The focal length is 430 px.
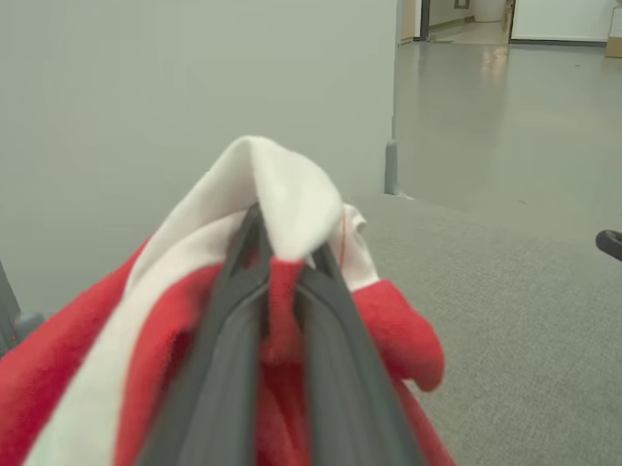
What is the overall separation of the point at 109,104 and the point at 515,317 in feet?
1.884

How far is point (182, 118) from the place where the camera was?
688 millimetres

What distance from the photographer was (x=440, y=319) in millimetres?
396

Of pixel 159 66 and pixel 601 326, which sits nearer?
pixel 601 326

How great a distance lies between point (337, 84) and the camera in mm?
944

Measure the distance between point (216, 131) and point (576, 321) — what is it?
0.590 m

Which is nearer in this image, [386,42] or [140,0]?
[140,0]

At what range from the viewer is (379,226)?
0.550 m

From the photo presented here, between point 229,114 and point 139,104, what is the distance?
0.178m

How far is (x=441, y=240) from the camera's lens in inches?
20.27

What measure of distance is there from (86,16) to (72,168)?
0.700 feet

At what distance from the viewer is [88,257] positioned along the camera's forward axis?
2.123 feet

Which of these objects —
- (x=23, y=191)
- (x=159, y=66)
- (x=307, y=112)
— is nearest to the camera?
(x=23, y=191)

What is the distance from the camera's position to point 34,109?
0.517 m

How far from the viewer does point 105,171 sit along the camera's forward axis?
61.9 cm

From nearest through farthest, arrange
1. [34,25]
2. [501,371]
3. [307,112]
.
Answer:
[501,371] < [34,25] < [307,112]

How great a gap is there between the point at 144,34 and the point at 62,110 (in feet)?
0.547

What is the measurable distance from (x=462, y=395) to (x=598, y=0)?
13.312 feet

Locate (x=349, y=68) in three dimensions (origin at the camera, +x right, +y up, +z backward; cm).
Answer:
(8.8, 37.8, -95.8)

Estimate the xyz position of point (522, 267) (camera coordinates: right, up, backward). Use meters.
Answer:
(0.215, -0.034, -0.466)

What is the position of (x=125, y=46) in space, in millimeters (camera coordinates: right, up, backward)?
(-271, 274, -577)

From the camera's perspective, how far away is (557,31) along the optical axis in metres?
3.449
